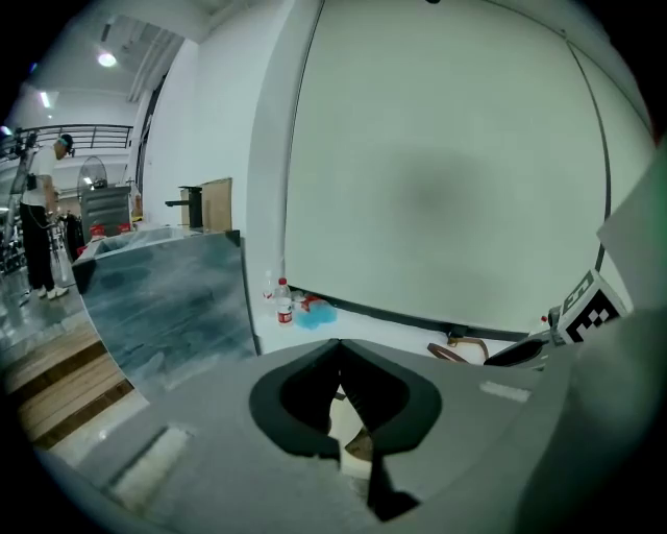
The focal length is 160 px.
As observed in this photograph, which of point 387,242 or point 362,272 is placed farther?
point 362,272

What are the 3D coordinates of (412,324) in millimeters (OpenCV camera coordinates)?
(392, 316, 719)

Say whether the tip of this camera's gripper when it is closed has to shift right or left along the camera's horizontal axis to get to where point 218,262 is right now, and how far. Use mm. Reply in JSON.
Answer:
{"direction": "left", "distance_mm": 391}

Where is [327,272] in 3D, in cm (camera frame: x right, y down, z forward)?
(-3.1, 4.6, 70.8)

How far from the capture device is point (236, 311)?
1.798 ft

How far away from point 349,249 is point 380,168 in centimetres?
34.2

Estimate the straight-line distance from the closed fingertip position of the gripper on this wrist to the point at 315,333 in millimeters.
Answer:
603

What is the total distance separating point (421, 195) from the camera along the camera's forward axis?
50.2cm

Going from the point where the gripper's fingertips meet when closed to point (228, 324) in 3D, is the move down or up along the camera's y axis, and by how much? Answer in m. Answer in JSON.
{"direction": "down", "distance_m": 0.187}

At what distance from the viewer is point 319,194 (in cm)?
63.1

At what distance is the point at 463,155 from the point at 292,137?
71.0cm

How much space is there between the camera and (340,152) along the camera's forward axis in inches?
21.85

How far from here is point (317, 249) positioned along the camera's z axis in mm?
697

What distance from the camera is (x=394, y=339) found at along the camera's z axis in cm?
63.4

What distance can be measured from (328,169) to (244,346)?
0.854m

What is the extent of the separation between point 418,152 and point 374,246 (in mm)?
393

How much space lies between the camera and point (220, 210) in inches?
22.06

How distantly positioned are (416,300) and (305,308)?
1.691 ft

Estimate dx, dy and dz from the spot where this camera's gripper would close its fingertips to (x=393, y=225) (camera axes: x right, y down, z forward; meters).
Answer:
(0.215, -0.193, 0.457)

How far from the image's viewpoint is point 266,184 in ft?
1.879

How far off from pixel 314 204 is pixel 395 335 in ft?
2.267

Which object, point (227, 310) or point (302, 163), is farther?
point (302, 163)

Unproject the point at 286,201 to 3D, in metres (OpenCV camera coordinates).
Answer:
(-0.227, -0.285, 0.693)

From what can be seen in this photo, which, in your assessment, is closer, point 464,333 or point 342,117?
point 342,117

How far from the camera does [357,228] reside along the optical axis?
616 mm
